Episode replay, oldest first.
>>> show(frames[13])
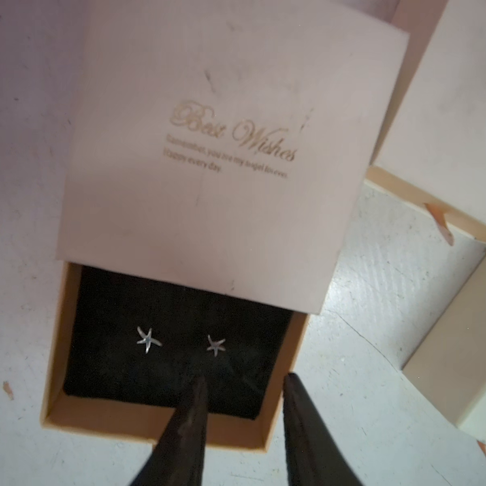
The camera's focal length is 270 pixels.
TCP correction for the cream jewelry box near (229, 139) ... Left by 0.00 meters, then up by 0.08 meters
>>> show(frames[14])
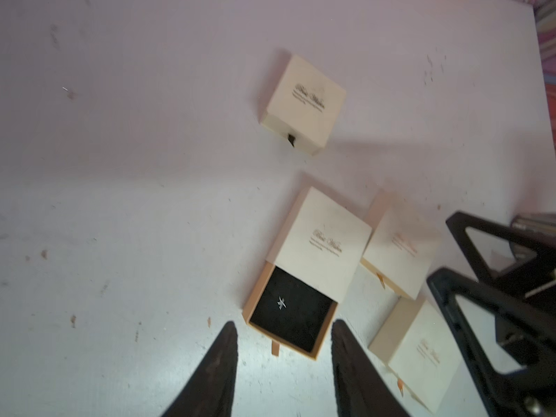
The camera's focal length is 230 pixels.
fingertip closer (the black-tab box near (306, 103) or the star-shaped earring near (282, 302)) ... The star-shaped earring
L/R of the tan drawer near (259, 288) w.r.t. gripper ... Left
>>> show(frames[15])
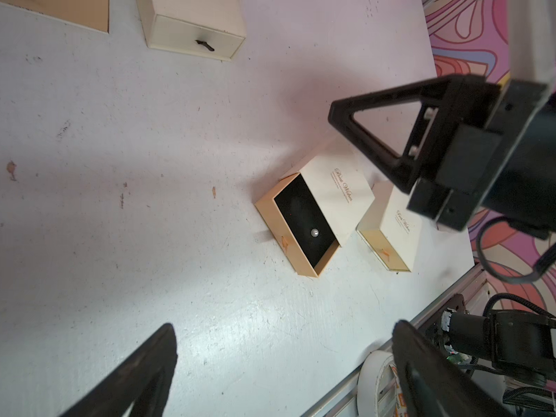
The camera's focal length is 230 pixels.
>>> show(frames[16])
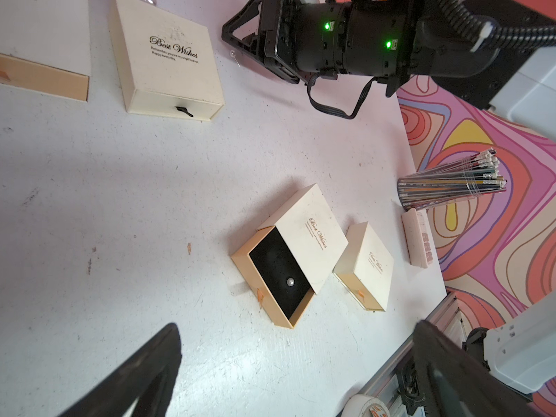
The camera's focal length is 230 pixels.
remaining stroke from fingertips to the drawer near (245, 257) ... 0.12 meters
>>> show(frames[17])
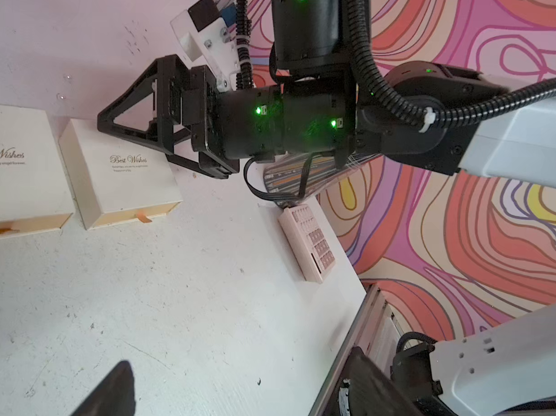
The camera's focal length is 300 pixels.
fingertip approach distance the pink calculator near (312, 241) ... 0.36 meters
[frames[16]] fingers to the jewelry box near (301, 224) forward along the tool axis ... 0.17 meters
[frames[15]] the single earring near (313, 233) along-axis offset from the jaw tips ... 0.14 meters
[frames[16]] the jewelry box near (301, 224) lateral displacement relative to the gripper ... Right by 0.01 meters
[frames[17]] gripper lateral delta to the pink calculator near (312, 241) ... Right by 0.12 meters
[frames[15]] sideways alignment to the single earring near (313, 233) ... Right by 0.03 meters
